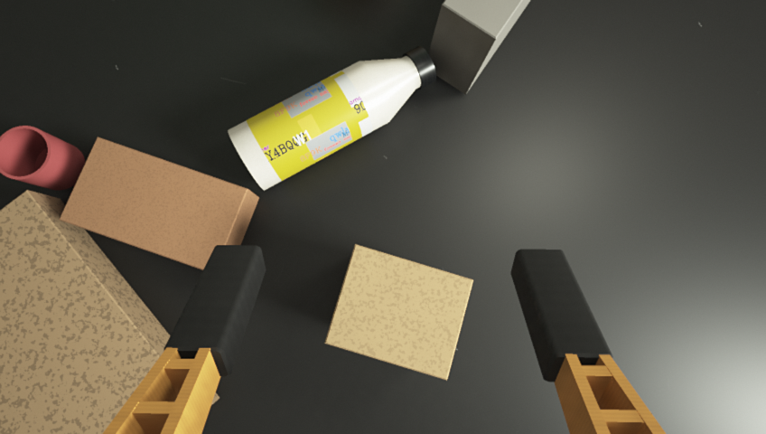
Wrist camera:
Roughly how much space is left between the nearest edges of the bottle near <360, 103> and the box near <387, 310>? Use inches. 2.9 in
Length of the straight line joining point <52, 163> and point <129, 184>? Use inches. 2.3 in
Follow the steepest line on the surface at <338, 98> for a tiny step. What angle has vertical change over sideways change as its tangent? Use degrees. 2°
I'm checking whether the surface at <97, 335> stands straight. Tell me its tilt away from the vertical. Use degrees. 90°
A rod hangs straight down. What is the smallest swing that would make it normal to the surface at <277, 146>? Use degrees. 24°
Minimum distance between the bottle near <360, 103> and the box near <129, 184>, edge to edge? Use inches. 0.3 in
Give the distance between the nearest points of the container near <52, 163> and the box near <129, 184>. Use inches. 0.8 in
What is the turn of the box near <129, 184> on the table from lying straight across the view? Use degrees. 19°
